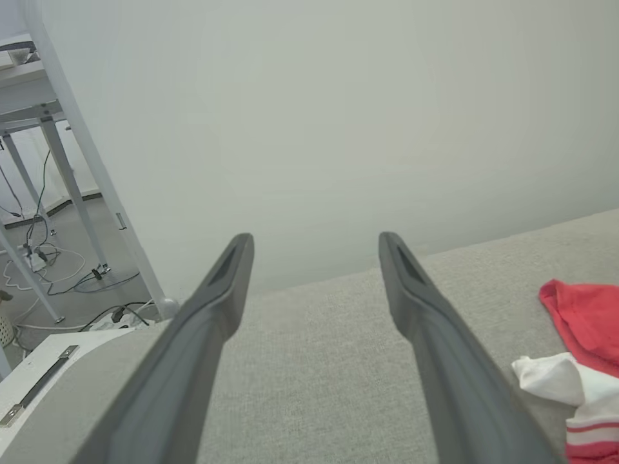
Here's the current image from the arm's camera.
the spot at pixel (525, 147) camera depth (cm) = 61
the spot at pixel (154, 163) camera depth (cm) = 56
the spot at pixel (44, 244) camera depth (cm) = 192
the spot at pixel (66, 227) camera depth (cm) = 225
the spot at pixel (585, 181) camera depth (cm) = 65
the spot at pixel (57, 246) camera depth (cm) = 193
